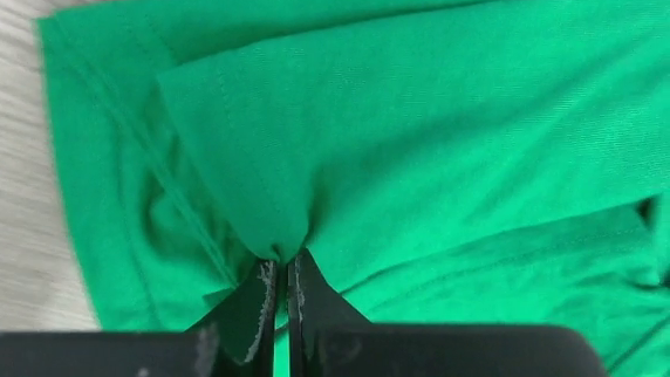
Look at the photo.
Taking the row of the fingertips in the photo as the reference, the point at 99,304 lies below it.
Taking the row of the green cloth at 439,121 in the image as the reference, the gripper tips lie below it.
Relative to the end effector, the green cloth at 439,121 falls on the right.
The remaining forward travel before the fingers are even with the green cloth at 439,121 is 1.4 inches.
